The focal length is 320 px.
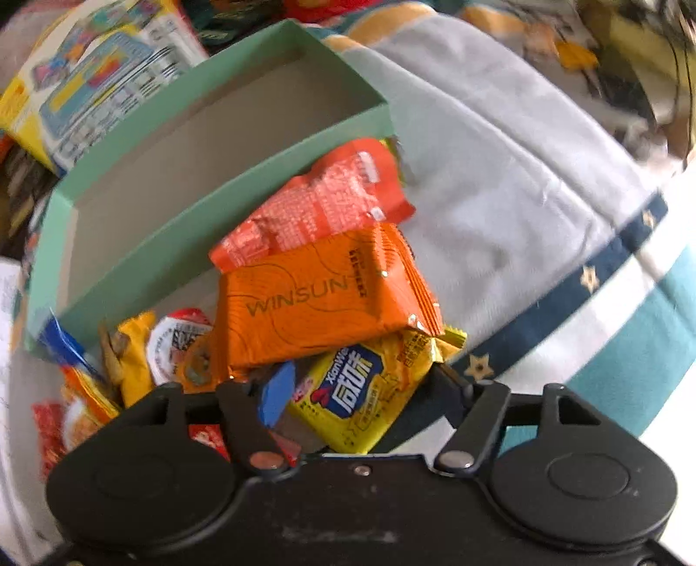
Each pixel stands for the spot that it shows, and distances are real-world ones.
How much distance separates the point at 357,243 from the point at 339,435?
0.090 metres

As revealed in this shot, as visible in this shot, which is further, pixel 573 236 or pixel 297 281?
pixel 573 236

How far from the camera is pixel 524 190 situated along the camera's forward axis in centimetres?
19.1

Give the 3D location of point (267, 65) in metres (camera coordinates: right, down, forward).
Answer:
(-0.109, -0.260, 0.302)

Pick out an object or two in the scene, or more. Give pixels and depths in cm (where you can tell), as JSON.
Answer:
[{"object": "printed carton", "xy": [100, 74]}, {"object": "green box", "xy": [209, 243]}, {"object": "yellow snack pack", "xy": [360, 391], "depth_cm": 14.1}, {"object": "orange WINSUN pack", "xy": [317, 300], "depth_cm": 14.6}]

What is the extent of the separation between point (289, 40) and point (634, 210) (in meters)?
0.381

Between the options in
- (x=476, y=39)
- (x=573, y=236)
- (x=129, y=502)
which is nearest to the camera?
(x=129, y=502)

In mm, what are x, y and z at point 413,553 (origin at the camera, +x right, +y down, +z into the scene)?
(8, 38, 35)

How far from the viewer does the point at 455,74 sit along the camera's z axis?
252 millimetres

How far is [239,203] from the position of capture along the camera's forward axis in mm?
185

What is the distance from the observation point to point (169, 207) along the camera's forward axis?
0.837 ft

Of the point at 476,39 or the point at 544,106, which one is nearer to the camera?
the point at 544,106

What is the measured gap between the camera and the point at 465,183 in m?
0.202

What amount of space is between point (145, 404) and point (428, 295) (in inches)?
4.48

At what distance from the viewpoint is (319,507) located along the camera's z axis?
44 mm

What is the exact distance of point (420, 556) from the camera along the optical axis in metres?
0.034

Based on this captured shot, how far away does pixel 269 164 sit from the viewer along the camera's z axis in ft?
0.565

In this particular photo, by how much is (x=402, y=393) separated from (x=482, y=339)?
0.199 feet
